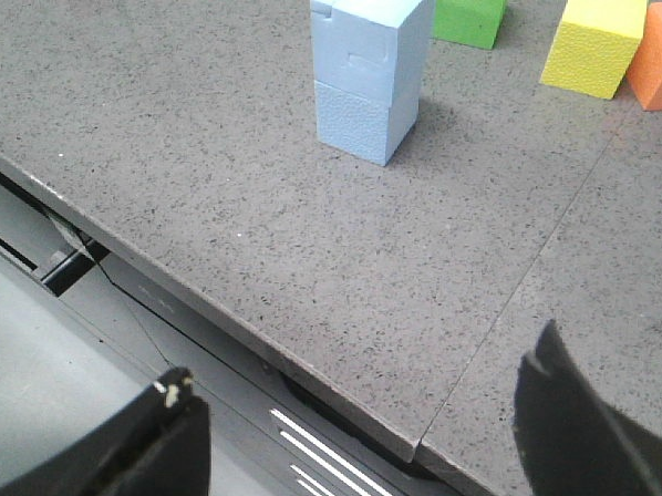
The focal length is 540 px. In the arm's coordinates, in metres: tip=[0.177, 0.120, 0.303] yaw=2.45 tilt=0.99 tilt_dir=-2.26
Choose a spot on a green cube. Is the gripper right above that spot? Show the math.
Green cube: pixel (471, 20)
Going straight down, the gripper lands: below the picture
Error right in the picture ~ 0.104 m
Error up in the picture ~ 0.406 m
Picture right, in the arm's axes = (cos(yaw), sin(yaw)) = (cos(2.45), sin(2.45)) = (-0.770, 0.638)
Picture up, in the arm's axes = (-sin(yaw), cos(yaw)) = (-0.638, -0.770)
Move = error right * picture right + error up * picture up = 0.104 * (-0.770, 0.638) + 0.406 * (-0.638, -0.770) = (-0.339, -0.246) m
Target = tip + move = (0.177, 0.120) + (-0.339, -0.246) = (-0.162, -0.126) m
Distance to move = sqrt((-0.339)**2 + (-0.246)**2) = 0.419 m
Lined up (within 0.02 m)? 0.419 >= 0.02, so no
